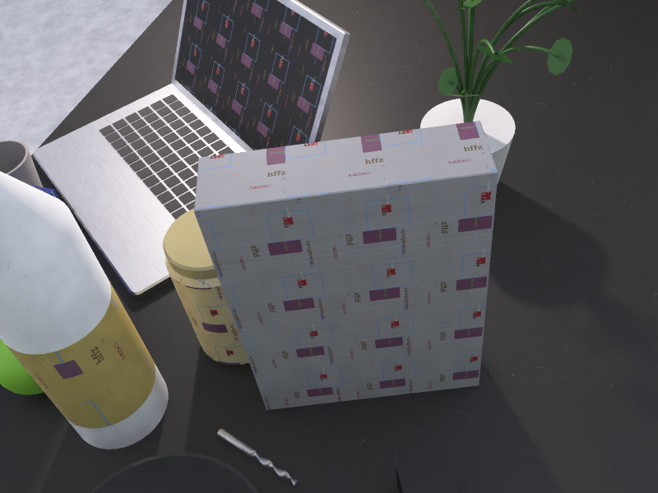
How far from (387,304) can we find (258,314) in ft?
0.319

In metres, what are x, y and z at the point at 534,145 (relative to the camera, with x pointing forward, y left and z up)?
(0.824, -0.242, 0.119)

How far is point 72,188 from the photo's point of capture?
2.787 ft

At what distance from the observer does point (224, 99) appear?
87.7 centimetres

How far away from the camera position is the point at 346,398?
624 mm

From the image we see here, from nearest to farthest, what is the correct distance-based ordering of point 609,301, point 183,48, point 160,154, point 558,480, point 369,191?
1. point 369,191
2. point 558,480
3. point 609,301
4. point 160,154
5. point 183,48

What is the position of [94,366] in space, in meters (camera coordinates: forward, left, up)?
(0.537, 0.181, -0.093)

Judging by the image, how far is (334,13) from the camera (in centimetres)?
107.4

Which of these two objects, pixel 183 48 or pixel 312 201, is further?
pixel 183 48

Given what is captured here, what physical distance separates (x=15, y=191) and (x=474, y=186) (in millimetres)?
294

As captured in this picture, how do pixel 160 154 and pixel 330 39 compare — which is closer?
pixel 330 39

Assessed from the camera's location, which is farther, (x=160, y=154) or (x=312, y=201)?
(x=160, y=154)

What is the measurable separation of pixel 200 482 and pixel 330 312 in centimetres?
18.0

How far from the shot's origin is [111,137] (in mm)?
907

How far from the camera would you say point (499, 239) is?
73.4cm

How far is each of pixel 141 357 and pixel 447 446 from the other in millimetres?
270

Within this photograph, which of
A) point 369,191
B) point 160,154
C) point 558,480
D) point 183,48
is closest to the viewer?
point 369,191

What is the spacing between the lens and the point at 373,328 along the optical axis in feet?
1.794

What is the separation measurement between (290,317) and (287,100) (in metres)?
0.331

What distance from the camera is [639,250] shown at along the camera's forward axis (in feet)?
2.310

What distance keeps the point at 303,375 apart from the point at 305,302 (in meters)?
0.101

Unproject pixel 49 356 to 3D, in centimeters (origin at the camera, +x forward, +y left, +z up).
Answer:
(51.0, 20.4, -8.0)

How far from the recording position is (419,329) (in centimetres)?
55.3
